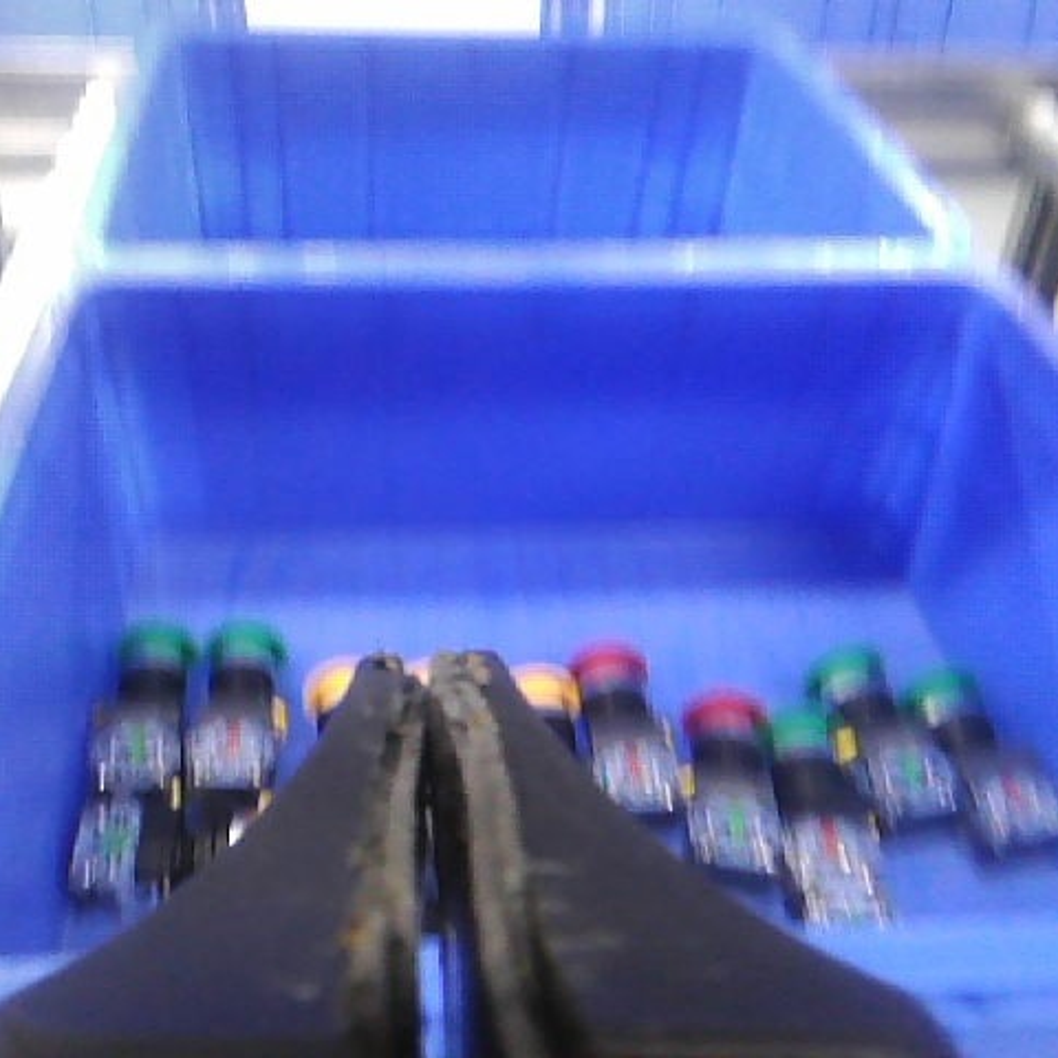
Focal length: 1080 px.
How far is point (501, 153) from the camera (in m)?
0.786
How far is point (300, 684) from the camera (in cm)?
50.7
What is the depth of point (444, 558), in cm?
57.2
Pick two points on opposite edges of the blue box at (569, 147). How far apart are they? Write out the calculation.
Physical size ≈ 42.6 cm
Edges: (117, 136), (906, 156)
Size in the image = √((906 − 117)² + (156 − 136)²) = 789 px
